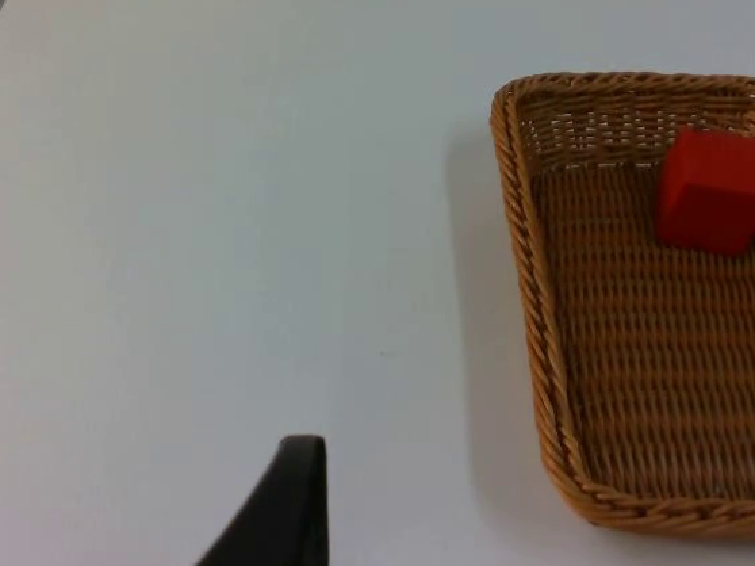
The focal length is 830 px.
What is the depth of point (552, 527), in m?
0.405
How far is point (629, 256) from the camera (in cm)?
50.0
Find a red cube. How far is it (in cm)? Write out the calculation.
Pixel: (713, 192)
Edges: (705, 251), (727, 130)
Span in the image = √((727 − 705)² + (251 − 130)²) = 123 px
Actual span ≈ 7.1 cm
Distance from the camera = focal length × actual span ÷ span in the image = 830 × 7.1 ÷ 123 = 47.9 cm
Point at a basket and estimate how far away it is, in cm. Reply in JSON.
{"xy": [547, 331], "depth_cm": 40.2}
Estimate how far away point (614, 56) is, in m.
0.648
